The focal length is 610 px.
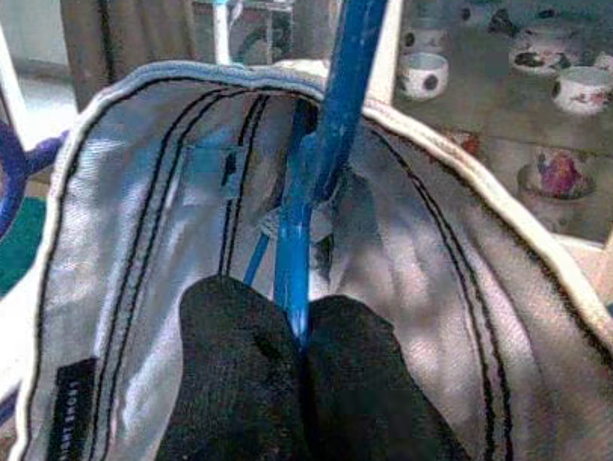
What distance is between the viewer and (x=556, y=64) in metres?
0.699

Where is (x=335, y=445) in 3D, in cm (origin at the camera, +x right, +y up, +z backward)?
(0.3, -2.3, -6.5)

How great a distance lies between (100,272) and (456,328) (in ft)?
0.249

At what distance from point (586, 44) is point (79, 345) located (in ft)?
2.174

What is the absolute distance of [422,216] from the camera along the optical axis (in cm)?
10.9

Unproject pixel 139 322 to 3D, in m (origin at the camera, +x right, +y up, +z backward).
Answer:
(-0.041, -0.023, -0.145)

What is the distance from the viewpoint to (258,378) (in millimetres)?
68

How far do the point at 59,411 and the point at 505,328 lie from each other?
0.356 ft

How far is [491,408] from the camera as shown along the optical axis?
112 millimetres

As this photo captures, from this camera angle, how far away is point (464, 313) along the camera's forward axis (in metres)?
0.111

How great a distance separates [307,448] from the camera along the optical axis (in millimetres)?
66

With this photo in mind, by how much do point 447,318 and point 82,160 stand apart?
0.246 ft

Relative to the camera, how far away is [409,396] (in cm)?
6.9

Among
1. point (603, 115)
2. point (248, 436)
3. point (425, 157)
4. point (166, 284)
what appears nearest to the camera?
point (248, 436)

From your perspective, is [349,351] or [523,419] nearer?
[349,351]

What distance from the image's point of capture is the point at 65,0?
0.929 meters

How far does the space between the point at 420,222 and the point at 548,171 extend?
673mm

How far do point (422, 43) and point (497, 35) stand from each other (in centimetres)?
8.2

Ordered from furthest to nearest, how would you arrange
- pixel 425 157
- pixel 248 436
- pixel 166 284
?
pixel 166 284 → pixel 425 157 → pixel 248 436

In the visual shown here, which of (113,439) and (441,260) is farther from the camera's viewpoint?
(113,439)

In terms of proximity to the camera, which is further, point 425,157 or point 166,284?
point 166,284

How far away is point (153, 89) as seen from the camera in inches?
4.22

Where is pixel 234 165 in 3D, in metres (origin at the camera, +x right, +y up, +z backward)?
(-0.016, 0.014, -0.131)
